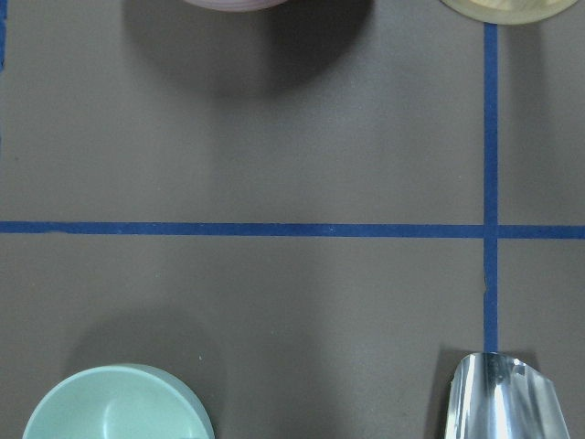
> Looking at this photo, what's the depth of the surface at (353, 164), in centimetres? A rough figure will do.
33
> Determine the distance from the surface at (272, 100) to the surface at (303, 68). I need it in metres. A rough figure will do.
0.03
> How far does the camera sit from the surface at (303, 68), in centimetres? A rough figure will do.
34
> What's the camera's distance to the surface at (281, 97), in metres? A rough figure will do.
0.34
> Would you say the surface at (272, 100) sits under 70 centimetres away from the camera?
yes
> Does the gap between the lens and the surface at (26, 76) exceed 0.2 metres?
yes
